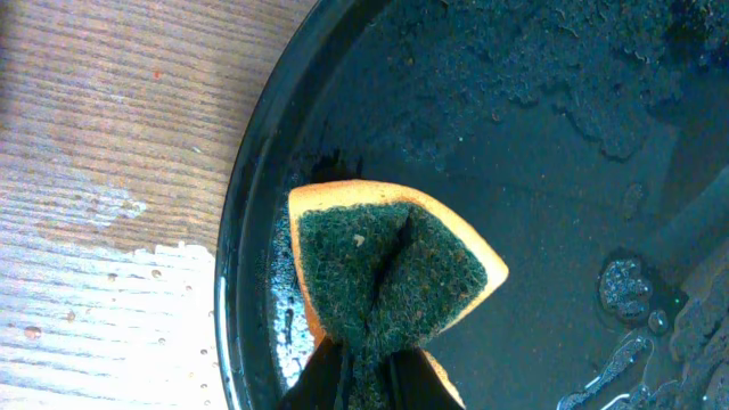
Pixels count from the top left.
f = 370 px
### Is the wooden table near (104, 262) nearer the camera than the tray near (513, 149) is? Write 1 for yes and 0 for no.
1

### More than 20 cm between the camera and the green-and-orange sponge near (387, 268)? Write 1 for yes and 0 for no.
0

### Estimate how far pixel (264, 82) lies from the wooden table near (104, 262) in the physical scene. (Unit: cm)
9.1 cm.

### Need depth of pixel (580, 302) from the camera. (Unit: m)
0.177 m.

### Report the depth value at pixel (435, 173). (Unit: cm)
15.4 cm.

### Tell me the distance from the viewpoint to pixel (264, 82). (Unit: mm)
140 mm.

